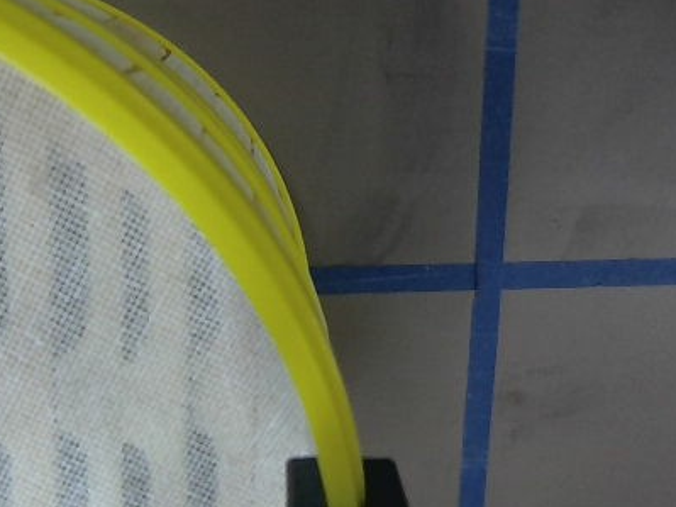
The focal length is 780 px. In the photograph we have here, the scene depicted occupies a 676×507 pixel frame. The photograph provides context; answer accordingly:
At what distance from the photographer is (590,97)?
260 mm

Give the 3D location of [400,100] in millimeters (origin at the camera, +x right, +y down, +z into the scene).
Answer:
(20, -49, 252)

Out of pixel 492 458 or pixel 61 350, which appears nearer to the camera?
pixel 61 350

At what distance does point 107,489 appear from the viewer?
16.3cm

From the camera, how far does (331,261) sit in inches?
10.46

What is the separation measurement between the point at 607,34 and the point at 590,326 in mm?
101

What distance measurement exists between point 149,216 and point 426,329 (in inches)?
6.04

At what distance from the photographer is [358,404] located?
0.284 m

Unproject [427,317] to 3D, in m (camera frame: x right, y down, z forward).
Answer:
(0.031, 0.022, 0.277)

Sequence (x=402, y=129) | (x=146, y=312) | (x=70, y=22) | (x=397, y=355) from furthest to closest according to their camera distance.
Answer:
(x=397, y=355) > (x=402, y=129) > (x=146, y=312) > (x=70, y=22)

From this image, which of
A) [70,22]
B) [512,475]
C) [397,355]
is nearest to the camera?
[70,22]

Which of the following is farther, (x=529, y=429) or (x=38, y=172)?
(x=529, y=429)

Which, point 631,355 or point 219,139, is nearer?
point 219,139

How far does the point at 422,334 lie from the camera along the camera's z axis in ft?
0.914

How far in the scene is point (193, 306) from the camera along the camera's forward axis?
0.492 ft

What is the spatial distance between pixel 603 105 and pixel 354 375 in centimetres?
12.4

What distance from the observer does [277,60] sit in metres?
0.243

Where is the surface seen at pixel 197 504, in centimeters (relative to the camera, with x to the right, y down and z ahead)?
(-2.9, 5.2, 16.4)

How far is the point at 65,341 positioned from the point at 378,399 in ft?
0.499

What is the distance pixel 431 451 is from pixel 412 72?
5.43 inches

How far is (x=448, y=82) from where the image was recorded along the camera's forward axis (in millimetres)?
252

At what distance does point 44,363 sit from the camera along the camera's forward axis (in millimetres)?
154
